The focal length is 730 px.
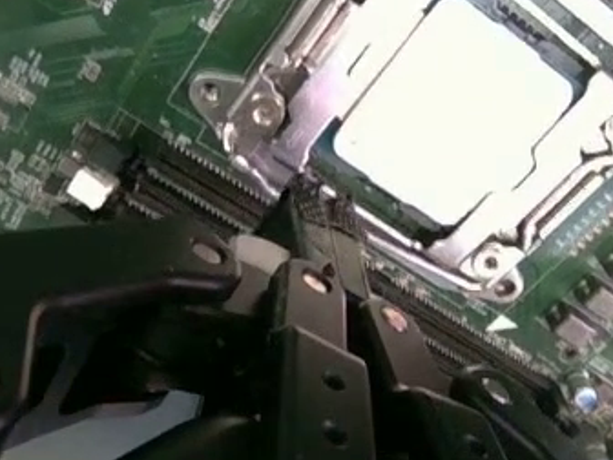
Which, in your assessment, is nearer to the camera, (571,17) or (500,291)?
(571,17)

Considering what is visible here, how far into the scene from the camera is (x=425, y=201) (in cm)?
17.7

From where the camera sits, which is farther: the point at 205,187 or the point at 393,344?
the point at 205,187

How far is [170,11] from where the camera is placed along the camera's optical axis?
0.161 metres

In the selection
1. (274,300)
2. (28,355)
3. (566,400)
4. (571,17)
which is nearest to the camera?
(28,355)

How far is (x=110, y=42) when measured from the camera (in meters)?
0.164

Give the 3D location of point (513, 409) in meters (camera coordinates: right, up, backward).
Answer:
(0.033, -0.028, -0.115)

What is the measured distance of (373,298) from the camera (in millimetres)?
130

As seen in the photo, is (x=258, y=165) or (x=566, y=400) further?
(x=566, y=400)

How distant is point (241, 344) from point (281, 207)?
0.046 meters

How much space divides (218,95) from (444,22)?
53 mm

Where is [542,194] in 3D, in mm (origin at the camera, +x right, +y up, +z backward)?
(57, 8, -179)

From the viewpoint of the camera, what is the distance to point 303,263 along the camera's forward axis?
0.124 m

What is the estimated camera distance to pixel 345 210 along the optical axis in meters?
0.157

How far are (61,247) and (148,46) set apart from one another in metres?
0.084

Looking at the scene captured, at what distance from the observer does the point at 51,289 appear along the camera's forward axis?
8.5cm

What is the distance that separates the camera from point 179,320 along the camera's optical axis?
0.104 m

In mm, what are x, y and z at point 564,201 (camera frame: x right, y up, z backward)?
(62, 7, -180)

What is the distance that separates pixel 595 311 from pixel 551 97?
63 mm

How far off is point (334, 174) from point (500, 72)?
0.144 feet

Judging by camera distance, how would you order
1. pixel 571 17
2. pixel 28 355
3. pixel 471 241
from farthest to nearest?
pixel 471 241, pixel 571 17, pixel 28 355

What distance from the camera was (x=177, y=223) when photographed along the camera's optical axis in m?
0.112

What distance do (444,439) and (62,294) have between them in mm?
51
